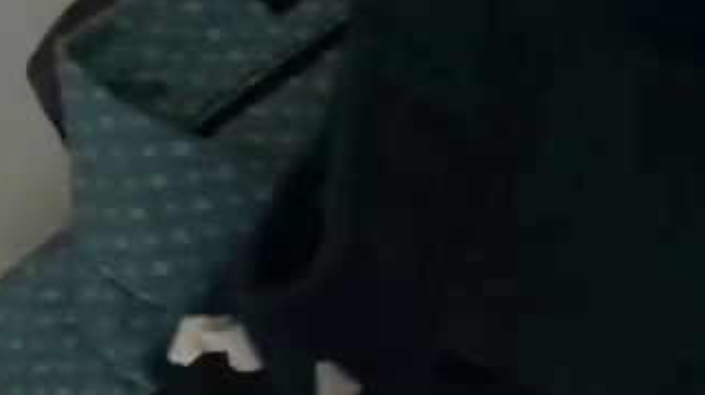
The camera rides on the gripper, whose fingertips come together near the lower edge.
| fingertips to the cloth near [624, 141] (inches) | 4.8 |
